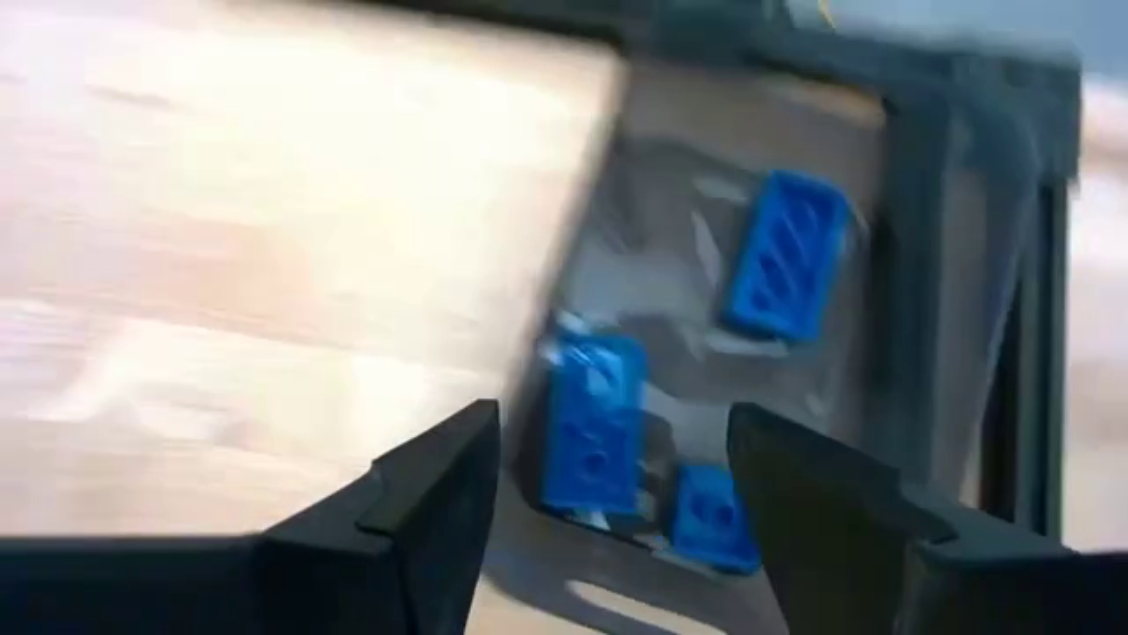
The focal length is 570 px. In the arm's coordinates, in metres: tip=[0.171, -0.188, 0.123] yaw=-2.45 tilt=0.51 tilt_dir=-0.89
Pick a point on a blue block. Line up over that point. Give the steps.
Blue block: pixel (788, 258)
Going straight down, the gripper lands at: (599, 413)
Gap right in the image ≈ 0.080 m
Gap up in the image ≈ 0.062 m
Image right, in the arm's axes = (cos(yaw), sin(yaw)) = (cos(-2.45), sin(-2.45)) = (-0.770, -0.638)
Image up, in the arm's axes = (-sin(yaw), cos(yaw)) = (0.638, -0.770)
Move = gap right × image right + gap up × image up = 0.080 × (-0.770, -0.638) + 0.062 × (0.638, -0.770) = (-0.022, -0.099) m
Target = tip + move = (0.171, -0.188) + (-0.022, -0.099) = (0.149, -0.287) m
Length of the move = √((-0.022)² + (-0.099)²) = 0.101 m
Already lined up (within 0.02 m)? 0.101 ≥ 0.02, so no
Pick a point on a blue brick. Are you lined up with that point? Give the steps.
Blue brick: pixel (711, 537)
Going straight down, the gripper lands at: (599, 413)
Gap right in the image ≈ 0.043 m
Gap up in the image ≈ -0.045 m
Image right, in the arm's axes = (cos(yaw), sin(yaw)) = (cos(-2.45), sin(-2.45)) = (-0.770, -0.638)
Image up, in the arm's axes = (-sin(yaw), cos(yaw)) = (0.638, -0.770)
Move = gap right × image right + gap up × image up = 0.043 × (-0.770, -0.638) + (-0.045) × (0.638, -0.770) = (-0.062, 0.007) m
Target = tip + move = (0.171, -0.188) + (-0.062, 0.007) = (0.109, -0.181) m
Length of the move = √((-0.062)² + 0.007²) = 0.062 m
Lined up (within 0.02 m)? 0.062 ≥ 0.02, so no
